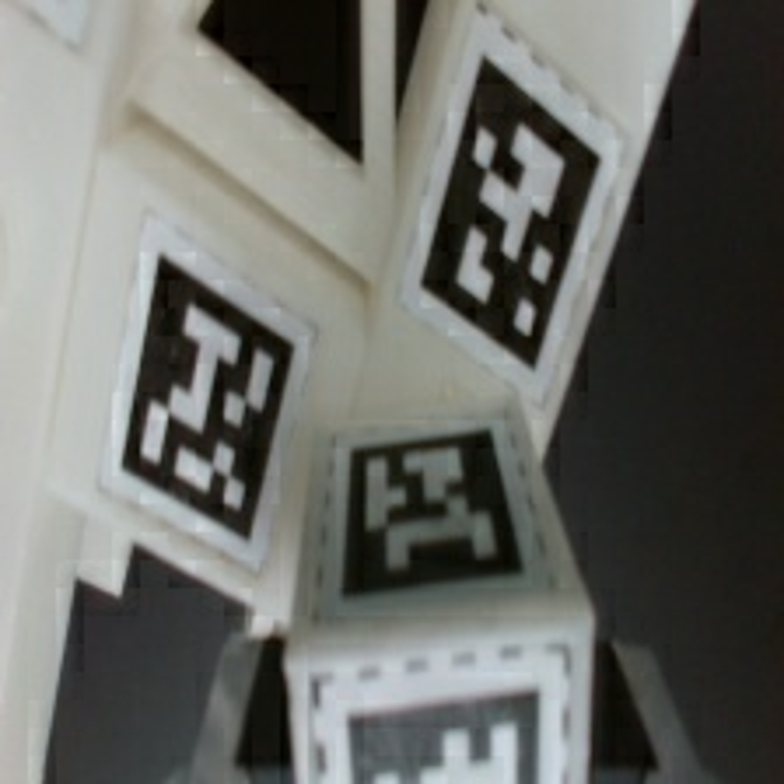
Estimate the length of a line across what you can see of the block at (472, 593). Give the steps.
Physical span ~ 3.1 cm
Edges: (302, 593), (582, 593)
Apparent span = 582 - 302 = 280 px
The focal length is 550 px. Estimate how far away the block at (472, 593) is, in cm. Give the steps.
Depth = focal length * physical span / apparent span = 550 * 3.1 / 280 = 6.1 cm
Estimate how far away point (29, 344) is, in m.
0.081
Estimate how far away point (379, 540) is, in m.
0.066
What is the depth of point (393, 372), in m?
0.088
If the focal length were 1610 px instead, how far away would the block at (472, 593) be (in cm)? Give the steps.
Depth = focal length * physical span / apparent span = 1610 * 3.1 / 280 = 17.8 cm
